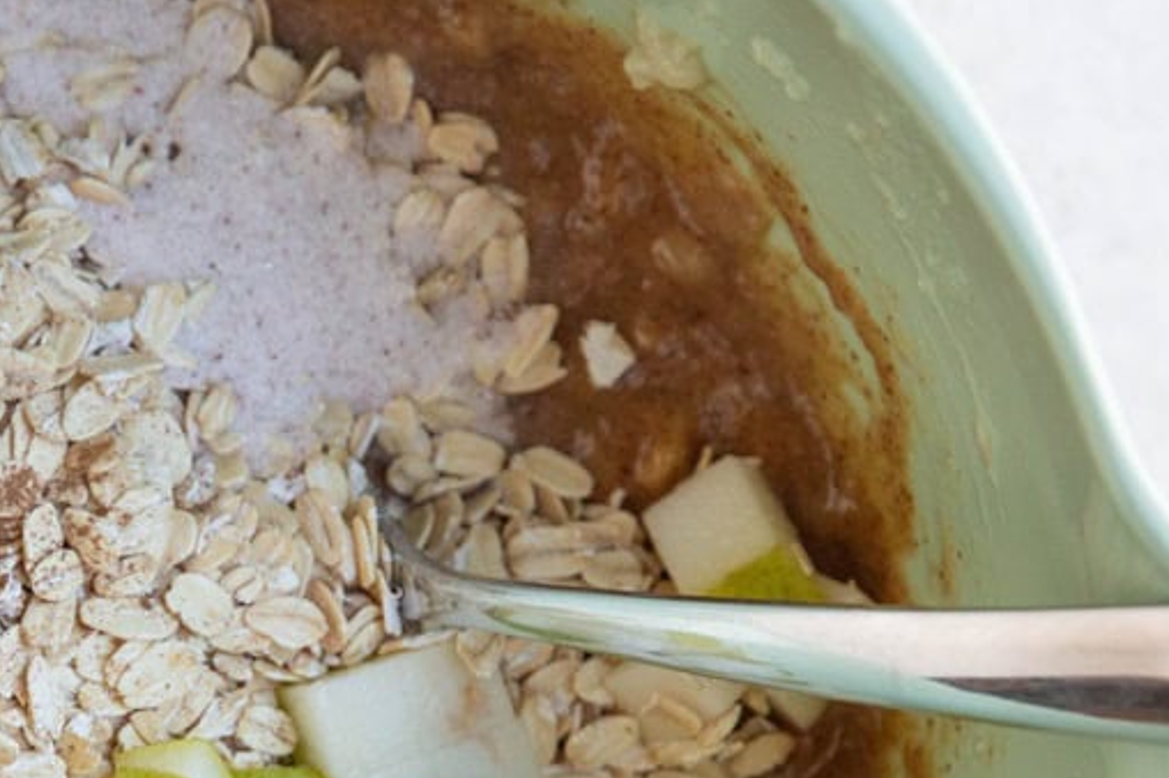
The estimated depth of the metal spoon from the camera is 308 mm.
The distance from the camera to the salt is 386 mm.
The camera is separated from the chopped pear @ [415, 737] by 381 mm.
